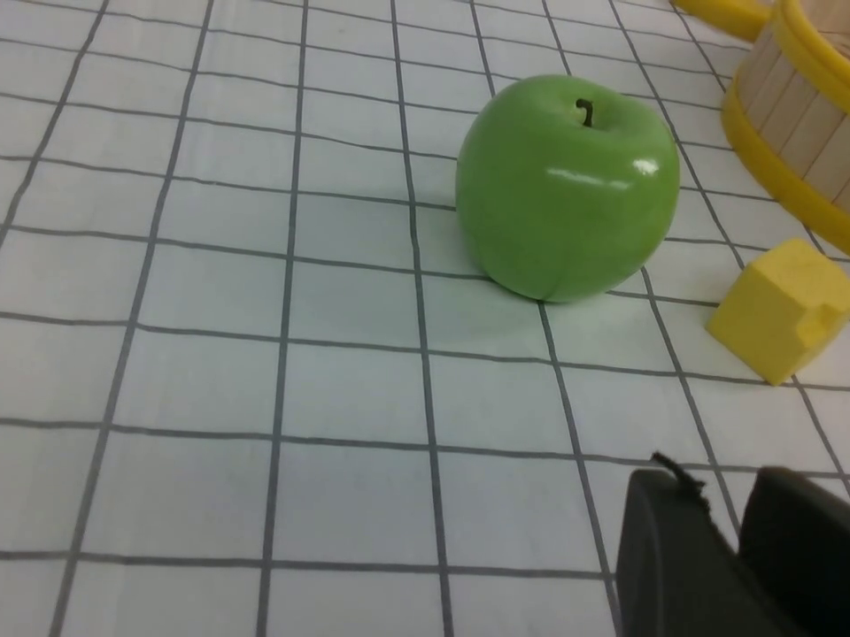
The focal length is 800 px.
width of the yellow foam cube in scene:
1.6 inches
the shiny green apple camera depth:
10.0 inches
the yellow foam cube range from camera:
11.1 inches
